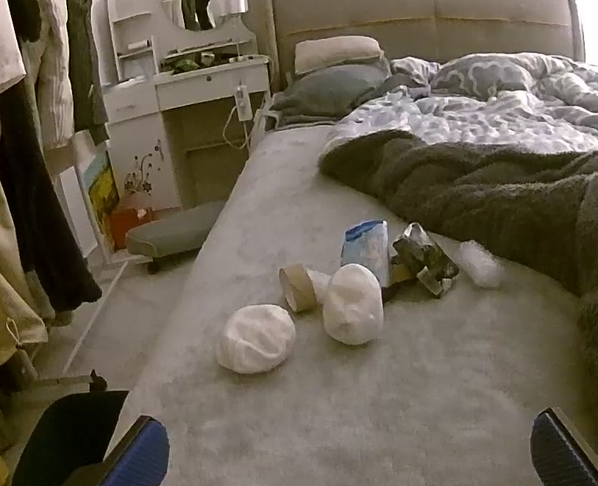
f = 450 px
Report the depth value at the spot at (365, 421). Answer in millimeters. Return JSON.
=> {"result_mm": 302}
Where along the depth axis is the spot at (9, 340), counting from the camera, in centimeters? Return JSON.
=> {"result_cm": 75.0}
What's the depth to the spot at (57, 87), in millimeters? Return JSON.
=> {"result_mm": 1094}
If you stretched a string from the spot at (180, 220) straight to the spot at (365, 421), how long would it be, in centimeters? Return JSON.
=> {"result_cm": 155.6}
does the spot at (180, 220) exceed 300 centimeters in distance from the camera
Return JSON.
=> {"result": false}
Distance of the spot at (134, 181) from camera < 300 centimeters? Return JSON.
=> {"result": true}
